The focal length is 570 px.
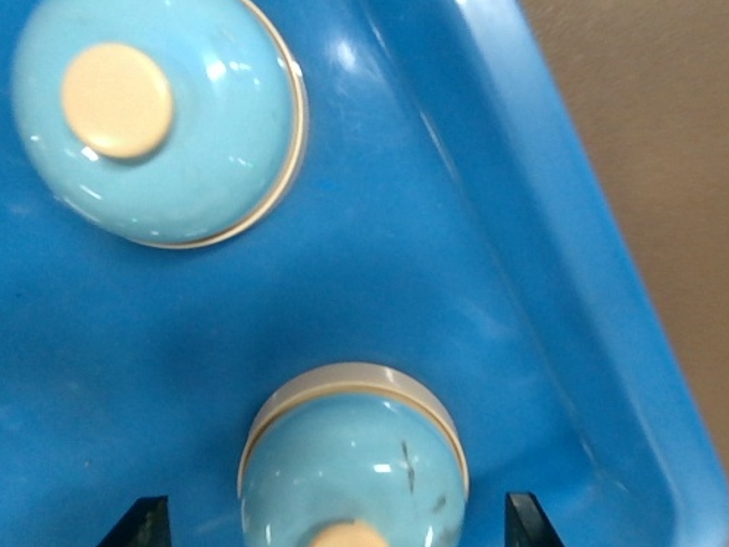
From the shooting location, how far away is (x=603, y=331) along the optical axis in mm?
126

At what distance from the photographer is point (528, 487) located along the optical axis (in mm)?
171

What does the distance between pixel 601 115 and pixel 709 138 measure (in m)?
0.03

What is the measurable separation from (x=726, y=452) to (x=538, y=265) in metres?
0.10

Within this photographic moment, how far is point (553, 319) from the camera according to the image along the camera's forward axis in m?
0.14

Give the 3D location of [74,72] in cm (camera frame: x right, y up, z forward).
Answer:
(-5.1, 3.5, 10.2)

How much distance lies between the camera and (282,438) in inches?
5.42

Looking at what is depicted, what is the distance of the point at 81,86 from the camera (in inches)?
4.03

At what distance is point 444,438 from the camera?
5.66 inches

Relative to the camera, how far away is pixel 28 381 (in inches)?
6.36

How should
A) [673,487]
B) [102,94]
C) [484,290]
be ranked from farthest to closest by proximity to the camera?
[484,290] > [673,487] > [102,94]

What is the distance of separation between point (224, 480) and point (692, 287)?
5.85 inches

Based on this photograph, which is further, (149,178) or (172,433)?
(172,433)

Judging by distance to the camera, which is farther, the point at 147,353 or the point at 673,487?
the point at 147,353

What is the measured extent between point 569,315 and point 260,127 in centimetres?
8.2

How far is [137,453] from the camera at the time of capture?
0.17m

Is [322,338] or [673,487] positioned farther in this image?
[322,338]

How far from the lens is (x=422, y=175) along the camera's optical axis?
152mm

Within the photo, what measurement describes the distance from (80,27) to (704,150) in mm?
153

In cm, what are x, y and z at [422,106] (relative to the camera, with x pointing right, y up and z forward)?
(1.5, 4.3, 14.7)

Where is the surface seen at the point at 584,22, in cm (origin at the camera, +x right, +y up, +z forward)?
(5.7, 6.4, 14.7)

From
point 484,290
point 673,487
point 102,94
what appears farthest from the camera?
point 484,290

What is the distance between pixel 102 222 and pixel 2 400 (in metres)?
0.08
